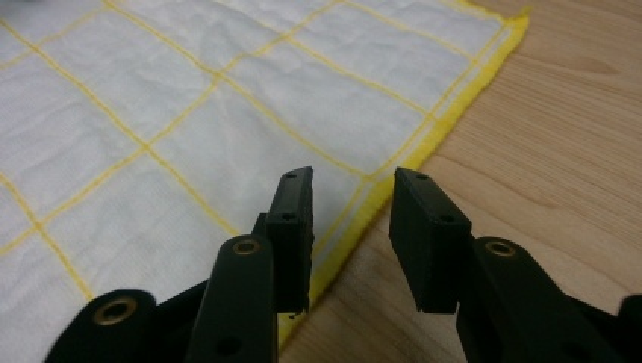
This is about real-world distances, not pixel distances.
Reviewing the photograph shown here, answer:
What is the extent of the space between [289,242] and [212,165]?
78mm

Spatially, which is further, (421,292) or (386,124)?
(386,124)

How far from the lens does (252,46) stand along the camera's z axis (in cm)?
17.1

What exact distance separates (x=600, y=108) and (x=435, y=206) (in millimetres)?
133

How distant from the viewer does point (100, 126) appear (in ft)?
0.475

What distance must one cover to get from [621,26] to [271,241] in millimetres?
230

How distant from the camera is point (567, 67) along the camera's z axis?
0.164 m

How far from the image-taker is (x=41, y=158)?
0.446 feet

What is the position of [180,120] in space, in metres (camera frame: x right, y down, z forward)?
(-0.062, -0.027, 0.146)

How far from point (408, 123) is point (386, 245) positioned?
0.057 metres

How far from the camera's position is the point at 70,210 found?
12.3cm

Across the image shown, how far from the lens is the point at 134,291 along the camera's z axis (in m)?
0.057

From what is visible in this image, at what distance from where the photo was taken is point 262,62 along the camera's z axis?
165 mm

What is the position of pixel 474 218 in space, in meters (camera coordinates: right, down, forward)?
(0.057, 0.014, 0.122)

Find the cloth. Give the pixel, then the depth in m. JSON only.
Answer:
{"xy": [188, 114], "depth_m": 0.147}

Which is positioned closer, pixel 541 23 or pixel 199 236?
pixel 199 236

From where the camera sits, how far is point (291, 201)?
75mm

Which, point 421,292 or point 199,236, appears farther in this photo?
point 199,236
